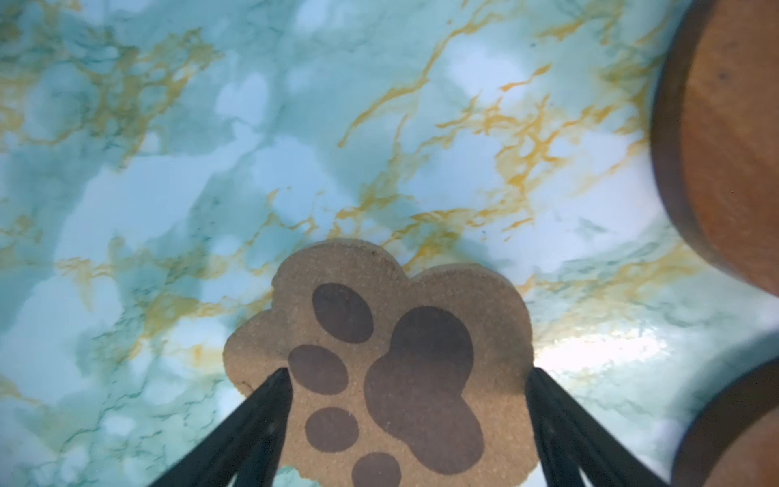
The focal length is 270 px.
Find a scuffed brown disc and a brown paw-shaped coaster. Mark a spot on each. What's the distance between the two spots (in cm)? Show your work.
Scuffed brown disc: at (715, 124), depth ≈ 7.0 cm
Brown paw-shaped coaster: at (407, 357), depth ≈ 10.1 cm
Gap in the image plane ≈ 10.6 cm
Depth gap = 10.1 − 7.0 = 3.1 cm
Distance = √(gap in the image plane² + depth gap²) = √(10.6² + 3.1²) = 11.0 cm
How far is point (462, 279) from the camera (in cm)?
9.5
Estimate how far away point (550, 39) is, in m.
0.081
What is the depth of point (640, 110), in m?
0.082
